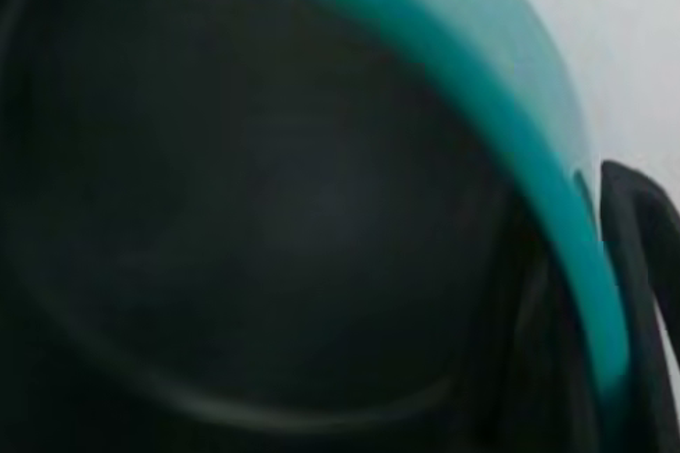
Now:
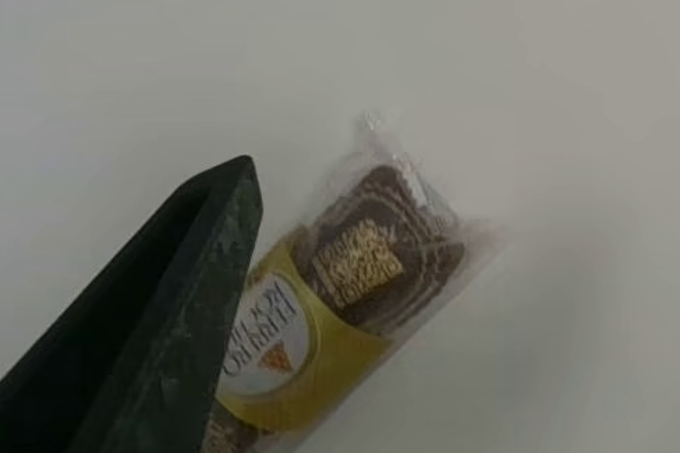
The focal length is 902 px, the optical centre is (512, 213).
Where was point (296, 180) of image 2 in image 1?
out of view
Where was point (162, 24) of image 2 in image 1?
out of view
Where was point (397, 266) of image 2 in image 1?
out of view
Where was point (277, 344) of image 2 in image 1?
out of view
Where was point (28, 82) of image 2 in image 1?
out of view
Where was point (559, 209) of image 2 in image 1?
out of view
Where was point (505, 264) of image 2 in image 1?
out of view
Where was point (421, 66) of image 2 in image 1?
out of view
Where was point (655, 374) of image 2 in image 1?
out of view
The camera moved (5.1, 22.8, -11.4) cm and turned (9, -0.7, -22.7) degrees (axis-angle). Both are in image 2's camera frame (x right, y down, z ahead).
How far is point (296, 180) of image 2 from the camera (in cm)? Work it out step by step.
Match in image 1: out of view, so can't triangulate
Depth by eye: about 28.4 cm
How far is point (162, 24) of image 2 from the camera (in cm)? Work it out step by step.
Match in image 1: out of view, so can't triangulate
Depth by eye: about 29.5 cm
